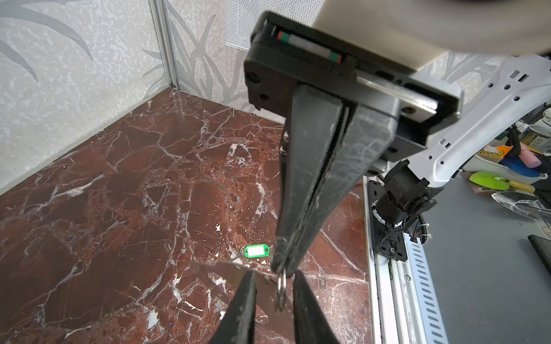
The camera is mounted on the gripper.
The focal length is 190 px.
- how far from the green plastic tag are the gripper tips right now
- about 29.3 centimetres
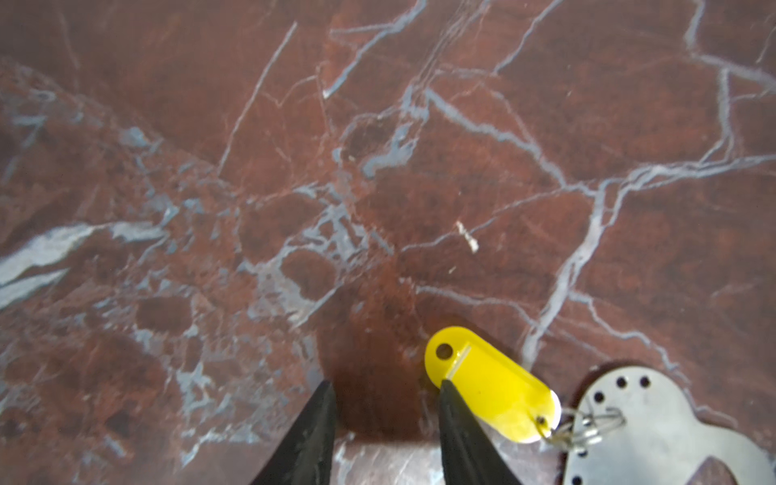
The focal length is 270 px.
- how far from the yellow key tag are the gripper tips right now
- about 4.3 centimetres
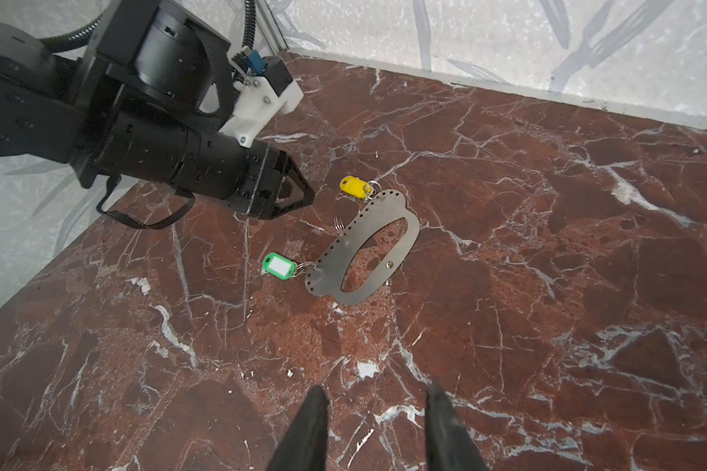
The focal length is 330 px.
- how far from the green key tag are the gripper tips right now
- about 32.2 centimetres
